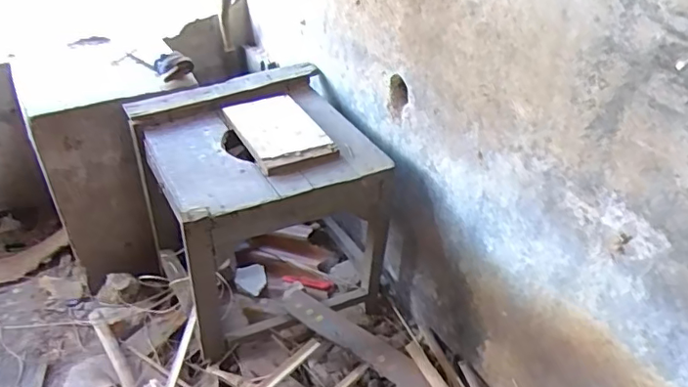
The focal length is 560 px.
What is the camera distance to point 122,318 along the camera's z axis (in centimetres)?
124.1

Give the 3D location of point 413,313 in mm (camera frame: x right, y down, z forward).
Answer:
(167, 286, 1332)

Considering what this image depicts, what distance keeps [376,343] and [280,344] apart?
0.21 m

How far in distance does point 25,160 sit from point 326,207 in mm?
905

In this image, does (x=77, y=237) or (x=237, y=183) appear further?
(x=77, y=237)

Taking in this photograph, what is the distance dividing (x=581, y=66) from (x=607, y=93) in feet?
0.16

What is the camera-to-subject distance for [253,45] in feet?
5.35

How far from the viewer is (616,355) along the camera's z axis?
2.758ft

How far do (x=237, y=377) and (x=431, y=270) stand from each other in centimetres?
46.8

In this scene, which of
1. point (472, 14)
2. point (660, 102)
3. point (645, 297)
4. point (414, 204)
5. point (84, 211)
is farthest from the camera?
point (84, 211)

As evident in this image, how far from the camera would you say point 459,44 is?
91.8 centimetres

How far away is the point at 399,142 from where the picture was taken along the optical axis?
1.16 metres

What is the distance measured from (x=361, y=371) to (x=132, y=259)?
63.2cm

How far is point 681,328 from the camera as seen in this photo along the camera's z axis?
726 millimetres

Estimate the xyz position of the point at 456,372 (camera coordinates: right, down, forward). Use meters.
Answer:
(0.243, 0.386, 1.200)

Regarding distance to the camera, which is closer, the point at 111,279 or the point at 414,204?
the point at 414,204

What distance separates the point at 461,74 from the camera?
3.091ft

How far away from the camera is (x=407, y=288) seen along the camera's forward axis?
1.32m

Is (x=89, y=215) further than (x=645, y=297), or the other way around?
(x=89, y=215)

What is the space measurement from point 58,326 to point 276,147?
0.65 metres

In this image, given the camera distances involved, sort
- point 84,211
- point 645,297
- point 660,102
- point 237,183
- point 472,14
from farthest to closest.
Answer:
1. point 84,211
2. point 237,183
3. point 472,14
4. point 645,297
5. point 660,102

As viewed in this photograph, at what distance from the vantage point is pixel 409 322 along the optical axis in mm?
1343

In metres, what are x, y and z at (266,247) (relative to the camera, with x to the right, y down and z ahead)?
(-0.207, 0.145, 1.488)
